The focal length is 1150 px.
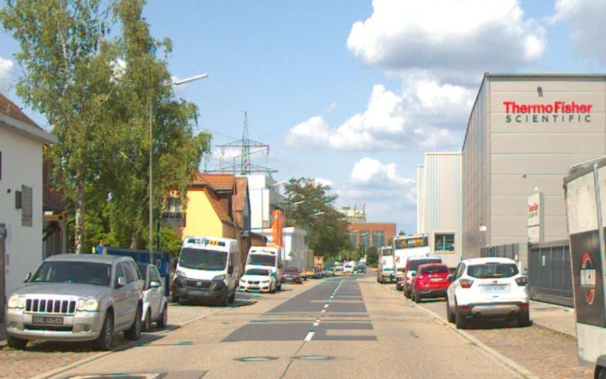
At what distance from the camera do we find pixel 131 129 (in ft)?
134

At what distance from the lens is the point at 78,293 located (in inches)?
845

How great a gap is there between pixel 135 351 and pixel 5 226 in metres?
8.06

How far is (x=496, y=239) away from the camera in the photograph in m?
58.3

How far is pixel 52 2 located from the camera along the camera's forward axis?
1505 inches

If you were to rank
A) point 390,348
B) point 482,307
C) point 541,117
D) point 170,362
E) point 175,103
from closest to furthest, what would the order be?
point 170,362
point 390,348
point 482,307
point 175,103
point 541,117

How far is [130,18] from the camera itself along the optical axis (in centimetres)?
5060

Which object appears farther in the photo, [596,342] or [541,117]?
[541,117]

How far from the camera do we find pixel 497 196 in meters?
58.4

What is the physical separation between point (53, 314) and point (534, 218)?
30.8m

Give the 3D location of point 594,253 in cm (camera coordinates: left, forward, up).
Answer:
(-321, 1250, -67)

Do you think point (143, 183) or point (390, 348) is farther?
point (143, 183)

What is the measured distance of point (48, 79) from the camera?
39728 mm

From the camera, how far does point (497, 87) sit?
5877 centimetres

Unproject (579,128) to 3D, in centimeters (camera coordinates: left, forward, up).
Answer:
(-1409, 5815, 298)

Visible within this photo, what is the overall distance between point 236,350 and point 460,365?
15.1ft

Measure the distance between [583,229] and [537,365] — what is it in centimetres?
601

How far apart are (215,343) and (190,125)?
1088 inches

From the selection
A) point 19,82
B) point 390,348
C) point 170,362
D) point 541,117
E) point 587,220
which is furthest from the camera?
point 541,117

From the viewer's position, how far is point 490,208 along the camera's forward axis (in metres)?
58.4

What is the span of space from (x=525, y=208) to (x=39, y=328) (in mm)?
40526

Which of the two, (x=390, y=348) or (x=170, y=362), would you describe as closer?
(x=170, y=362)

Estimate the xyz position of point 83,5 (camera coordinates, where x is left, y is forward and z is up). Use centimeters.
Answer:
(736, 3996, 591)
